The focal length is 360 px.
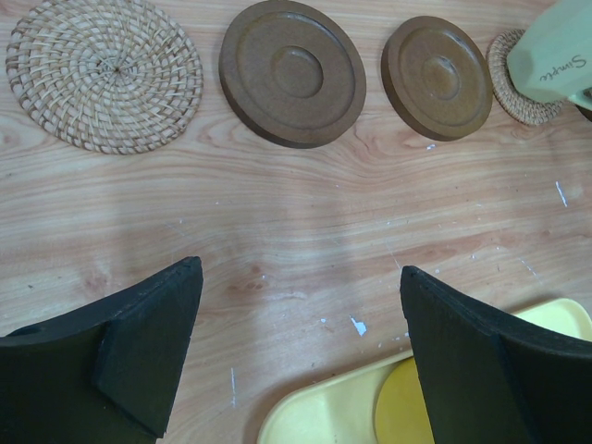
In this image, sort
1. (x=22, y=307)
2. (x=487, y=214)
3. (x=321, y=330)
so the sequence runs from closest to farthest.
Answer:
(x=22, y=307) → (x=321, y=330) → (x=487, y=214)

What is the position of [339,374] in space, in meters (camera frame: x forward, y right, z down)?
(0.244, 0.025, 0.101)

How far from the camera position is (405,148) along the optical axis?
0.292m

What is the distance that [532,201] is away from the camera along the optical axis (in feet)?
1.090

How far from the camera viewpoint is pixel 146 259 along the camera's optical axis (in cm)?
21.5

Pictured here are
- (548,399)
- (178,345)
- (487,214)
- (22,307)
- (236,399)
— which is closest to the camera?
(548,399)

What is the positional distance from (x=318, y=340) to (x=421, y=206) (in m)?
0.133

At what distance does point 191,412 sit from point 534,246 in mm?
312

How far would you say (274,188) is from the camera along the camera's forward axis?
249 mm

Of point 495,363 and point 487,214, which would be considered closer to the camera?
point 495,363

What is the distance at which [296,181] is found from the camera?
25.5 cm

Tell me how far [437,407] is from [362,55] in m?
0.266

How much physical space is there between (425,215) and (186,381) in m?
0.210

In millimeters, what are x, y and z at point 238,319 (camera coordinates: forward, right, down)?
(227, -40, 59)

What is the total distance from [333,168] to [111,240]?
6.09 inches

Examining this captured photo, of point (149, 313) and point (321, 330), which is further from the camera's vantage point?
point (321, 330)

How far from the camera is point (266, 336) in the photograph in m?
0.232

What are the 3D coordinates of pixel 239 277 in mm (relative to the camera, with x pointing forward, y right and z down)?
(232, -40, 33)

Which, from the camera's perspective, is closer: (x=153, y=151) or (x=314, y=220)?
(x=153, y=151)

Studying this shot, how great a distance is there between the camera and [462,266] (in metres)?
0.293

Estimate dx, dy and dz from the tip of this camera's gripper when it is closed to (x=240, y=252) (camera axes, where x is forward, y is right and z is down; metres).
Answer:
(0.085, -0.039, -0.001)

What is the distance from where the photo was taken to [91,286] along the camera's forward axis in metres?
0.203

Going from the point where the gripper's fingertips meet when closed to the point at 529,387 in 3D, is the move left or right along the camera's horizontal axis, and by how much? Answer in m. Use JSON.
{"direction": "right", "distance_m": 0.042}

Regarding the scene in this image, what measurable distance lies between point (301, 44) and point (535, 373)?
0.257 meters

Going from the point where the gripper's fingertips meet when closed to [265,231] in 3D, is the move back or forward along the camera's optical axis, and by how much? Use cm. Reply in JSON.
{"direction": "forward", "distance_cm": 9.3}

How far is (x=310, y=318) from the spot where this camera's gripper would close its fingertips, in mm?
104

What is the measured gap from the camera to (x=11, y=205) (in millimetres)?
195
